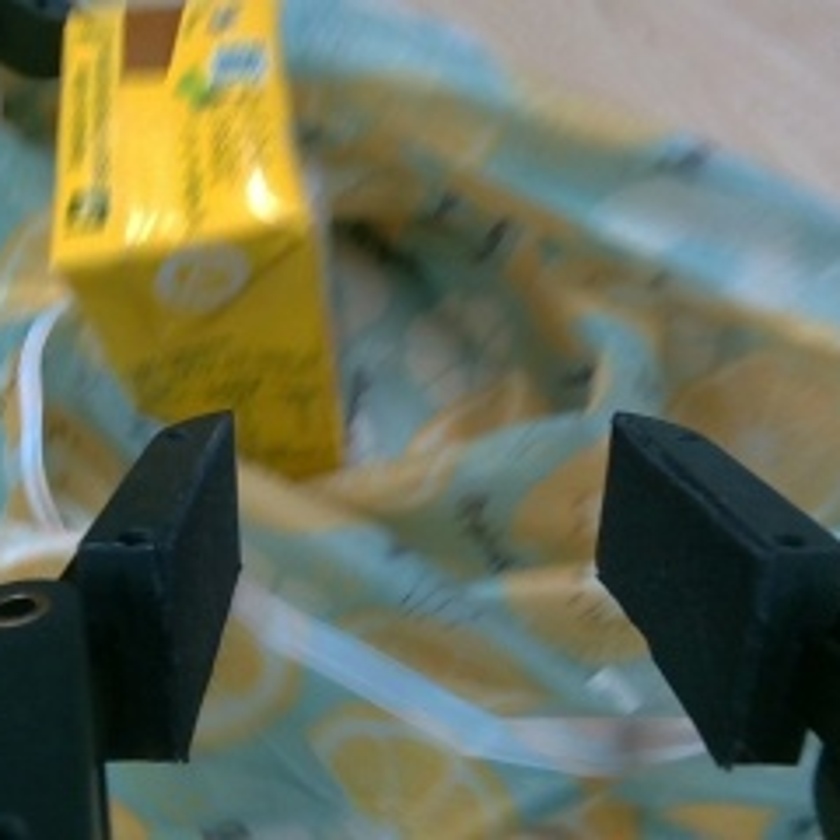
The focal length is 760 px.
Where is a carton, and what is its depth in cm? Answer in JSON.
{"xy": [194, 225], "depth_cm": 12.4}
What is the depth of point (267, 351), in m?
0.15
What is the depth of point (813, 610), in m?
0.07
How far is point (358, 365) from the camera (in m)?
0.22
